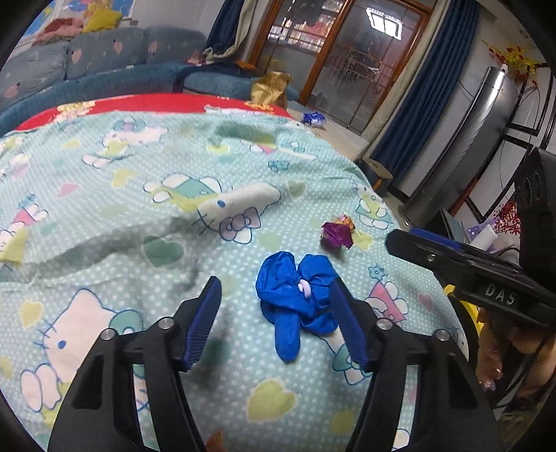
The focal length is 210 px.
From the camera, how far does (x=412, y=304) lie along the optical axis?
19.3 centimetres

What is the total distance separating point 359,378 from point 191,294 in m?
0.138

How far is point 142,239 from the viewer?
4.75 inches

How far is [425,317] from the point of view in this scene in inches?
7.24

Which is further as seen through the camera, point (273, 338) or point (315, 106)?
point (315, 106)

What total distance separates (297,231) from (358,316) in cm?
13.8

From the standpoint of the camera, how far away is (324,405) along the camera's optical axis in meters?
0.104

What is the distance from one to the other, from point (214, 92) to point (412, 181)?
1997 millimetres

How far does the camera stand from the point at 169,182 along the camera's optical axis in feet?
0.603

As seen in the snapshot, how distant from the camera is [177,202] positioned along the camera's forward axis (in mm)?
142

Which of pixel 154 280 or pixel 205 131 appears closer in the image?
pixel 154 280

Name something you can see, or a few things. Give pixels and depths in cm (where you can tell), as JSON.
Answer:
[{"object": "wrapper", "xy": [337, 231], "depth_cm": 19.5}, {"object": "blanket", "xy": [115, 216]}, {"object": "crumpled blue bag", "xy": [295, 296], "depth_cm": 13.0}]

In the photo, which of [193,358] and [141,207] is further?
[141,207]

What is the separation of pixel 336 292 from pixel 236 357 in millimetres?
74

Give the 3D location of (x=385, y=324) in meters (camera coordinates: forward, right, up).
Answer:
(0.071, 0.043, -0.038)

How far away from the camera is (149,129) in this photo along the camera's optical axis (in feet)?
0.769

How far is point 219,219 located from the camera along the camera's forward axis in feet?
0.539

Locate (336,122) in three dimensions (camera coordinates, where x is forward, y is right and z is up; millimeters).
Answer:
(2126, 674, 1194)
